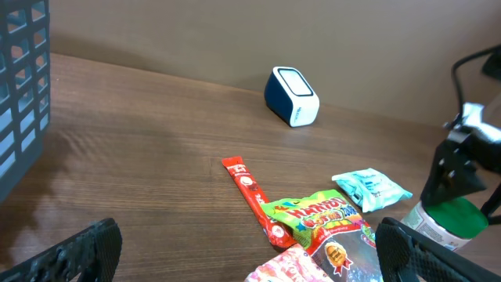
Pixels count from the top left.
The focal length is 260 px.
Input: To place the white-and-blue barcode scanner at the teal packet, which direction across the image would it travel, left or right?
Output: right
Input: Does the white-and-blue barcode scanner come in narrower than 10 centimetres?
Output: no
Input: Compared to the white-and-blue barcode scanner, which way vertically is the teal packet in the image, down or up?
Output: down
